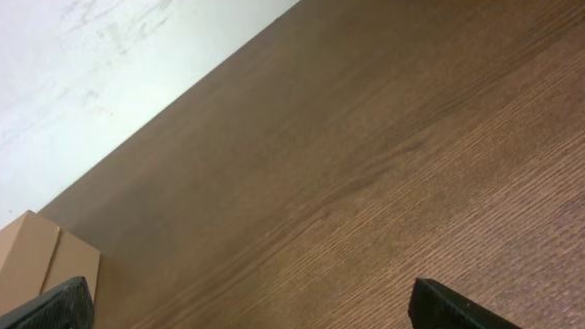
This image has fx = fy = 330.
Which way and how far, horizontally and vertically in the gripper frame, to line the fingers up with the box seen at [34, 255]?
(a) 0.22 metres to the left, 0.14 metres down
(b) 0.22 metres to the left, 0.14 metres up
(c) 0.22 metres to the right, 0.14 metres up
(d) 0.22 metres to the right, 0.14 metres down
(a)
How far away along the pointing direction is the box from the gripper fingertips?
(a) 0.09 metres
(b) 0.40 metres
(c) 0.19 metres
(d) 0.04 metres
(c)
